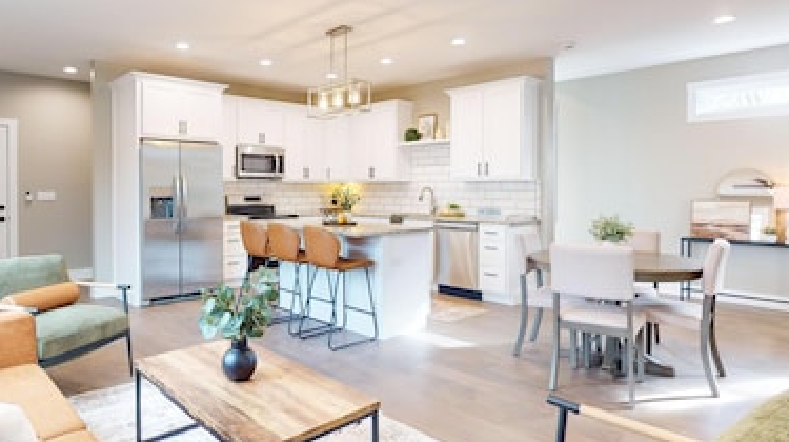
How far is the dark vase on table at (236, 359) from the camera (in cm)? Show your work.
Opposite edges: (239, 337), (239, 382)
Real size ~ 18.8 cm
Size in pixels = 382 - 337 = 45 px
Focal length ~ 510 px
Depth = focal length * real size / size in pixels = 510 * 18.8 / 45 = 213.1 cm
